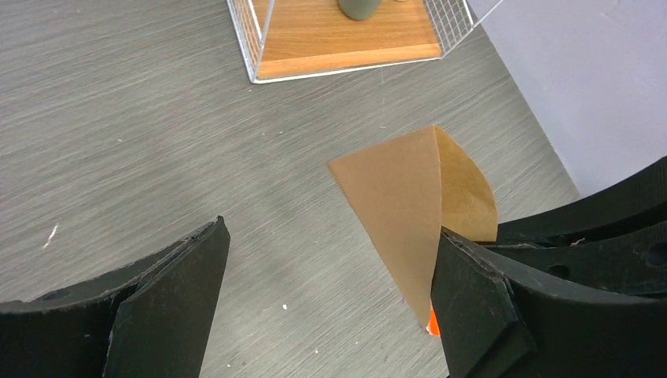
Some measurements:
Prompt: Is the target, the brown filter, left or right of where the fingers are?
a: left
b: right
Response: b

